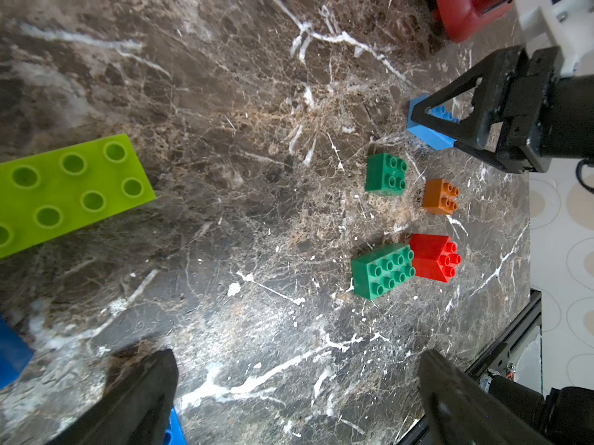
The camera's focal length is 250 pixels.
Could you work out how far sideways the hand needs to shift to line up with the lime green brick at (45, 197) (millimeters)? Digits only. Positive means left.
+103

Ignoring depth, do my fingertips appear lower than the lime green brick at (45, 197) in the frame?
yes

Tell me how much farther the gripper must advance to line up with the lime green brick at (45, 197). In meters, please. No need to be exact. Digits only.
0.03

